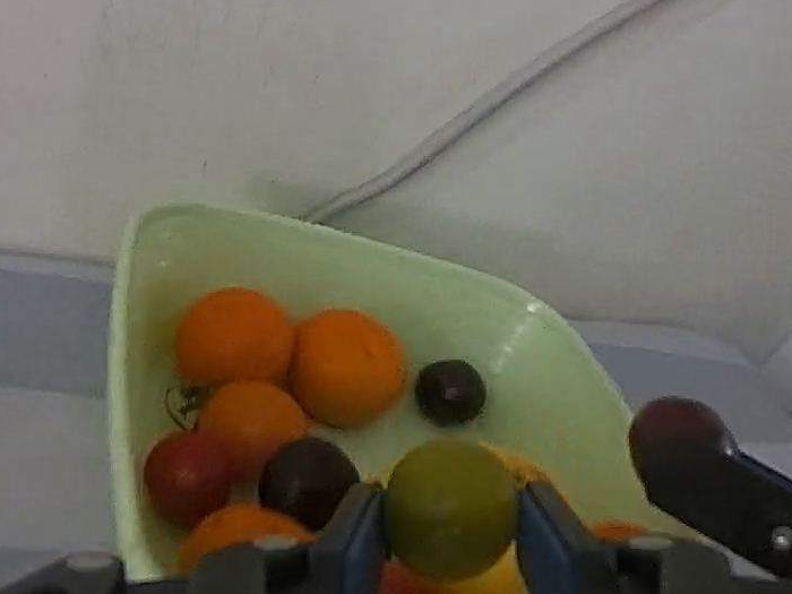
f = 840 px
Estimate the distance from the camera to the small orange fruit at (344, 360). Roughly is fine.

27 centimeters

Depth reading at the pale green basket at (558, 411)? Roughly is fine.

31 centimeters

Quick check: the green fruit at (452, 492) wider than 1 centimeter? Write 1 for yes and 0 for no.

1

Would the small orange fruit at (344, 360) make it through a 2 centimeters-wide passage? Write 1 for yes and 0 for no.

0

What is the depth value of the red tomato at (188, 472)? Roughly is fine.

21 centimeters

